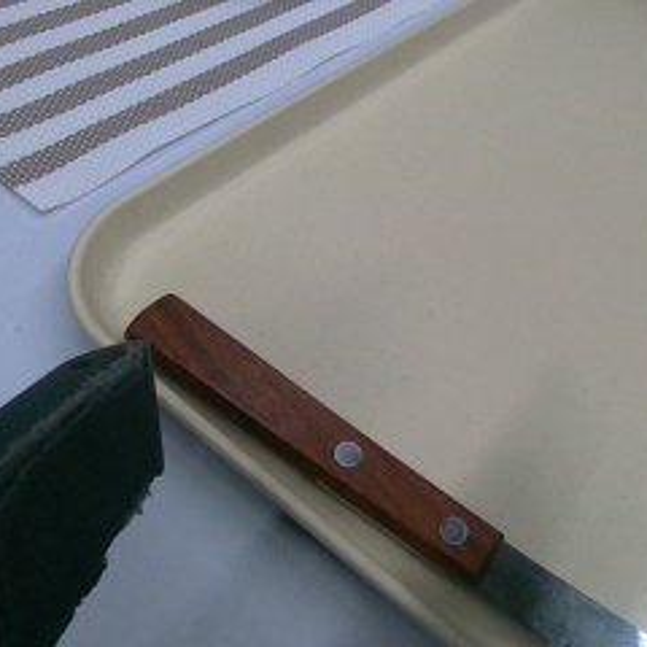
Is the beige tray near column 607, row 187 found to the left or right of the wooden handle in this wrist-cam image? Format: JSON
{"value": "right"}
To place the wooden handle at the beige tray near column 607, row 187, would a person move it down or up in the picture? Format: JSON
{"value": "up"}
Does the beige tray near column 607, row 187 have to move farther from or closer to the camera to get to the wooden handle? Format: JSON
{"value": "closer"}
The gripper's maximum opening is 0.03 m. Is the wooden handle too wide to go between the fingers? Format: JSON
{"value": false}
